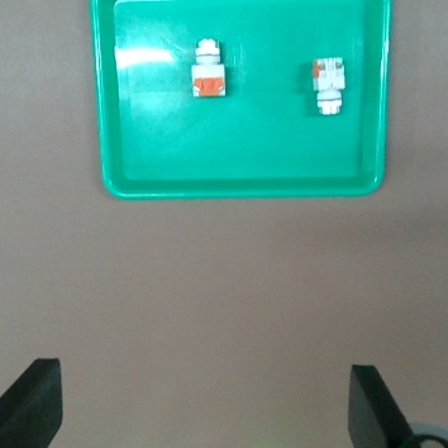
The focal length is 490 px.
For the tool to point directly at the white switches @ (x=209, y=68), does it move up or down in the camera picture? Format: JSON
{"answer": "up"}
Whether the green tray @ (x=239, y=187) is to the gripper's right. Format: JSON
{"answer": true}
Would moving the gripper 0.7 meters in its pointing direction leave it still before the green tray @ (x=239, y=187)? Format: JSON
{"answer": false}
